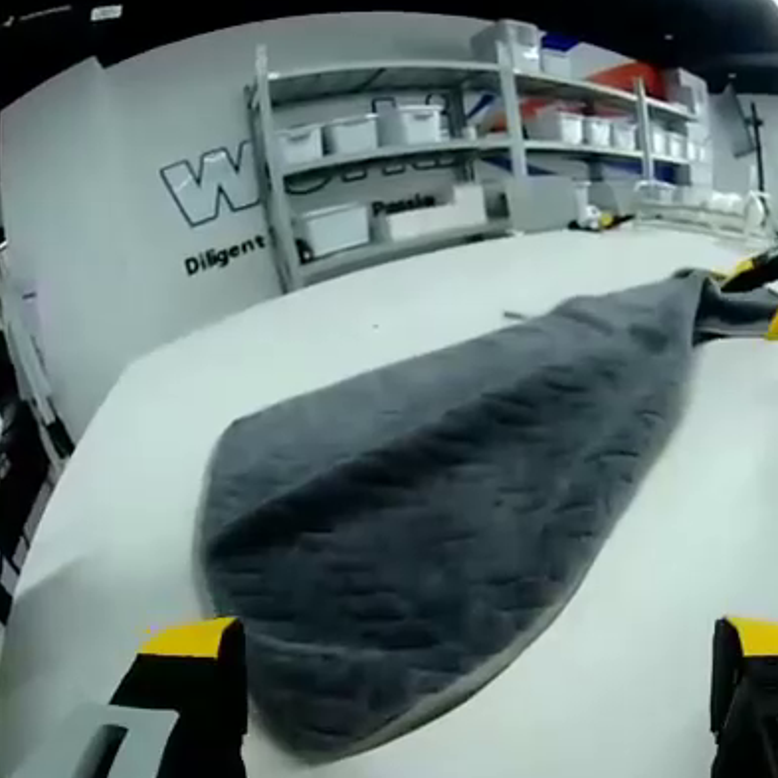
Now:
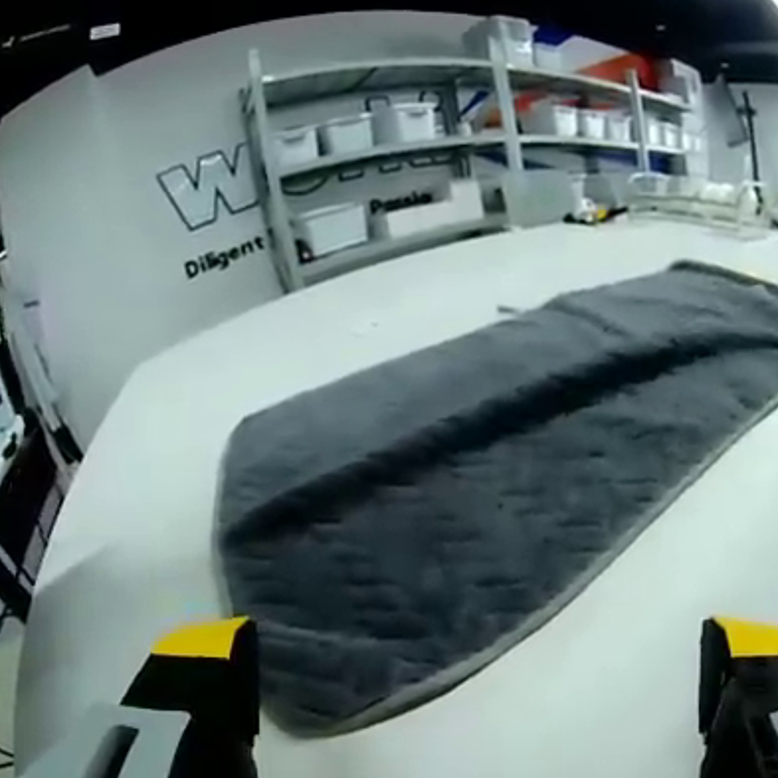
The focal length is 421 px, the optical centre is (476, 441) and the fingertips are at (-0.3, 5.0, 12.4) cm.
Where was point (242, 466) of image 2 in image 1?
[229, 473]
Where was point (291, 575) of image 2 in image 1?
[282, 588]
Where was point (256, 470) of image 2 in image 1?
[243, 479]
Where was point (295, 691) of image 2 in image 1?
[300, 710]
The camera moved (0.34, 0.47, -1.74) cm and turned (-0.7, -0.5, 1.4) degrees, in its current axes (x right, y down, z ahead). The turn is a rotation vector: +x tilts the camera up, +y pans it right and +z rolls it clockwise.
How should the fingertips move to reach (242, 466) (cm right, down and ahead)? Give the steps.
In image 1: (229, 473)
Lens distortion: too large to triangulate
Depth ≈ 29.3 cm
Right of the camera ≈ -18.3 cm
Down from the camera ≈ 1.9 cm
From the fingertips = (right, down, depth) - fingertips = (-18.3, 1.9, 29.3) - (-0.3, 5.0, 12.4) = (-18.0, -3.1, 16.9) cm
Would closing now pinch that exact spot? no
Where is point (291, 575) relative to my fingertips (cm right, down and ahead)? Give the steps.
In image 1: (282, 588)
Lens distortion: too large to triangulate
Depth ≈ 19.6 cm
Right of the camera ≈ -9.6 cm
Down from the camera ≈ 6.9 cm
From the fingertips = (right, down, depth) - fingertips = (-9.6, 6.9, 19.6) - (-0.3, 5.0, 12.4) = (-9.3, 1.9, 7.2) cm
Would closing now pinch that exact spot? no
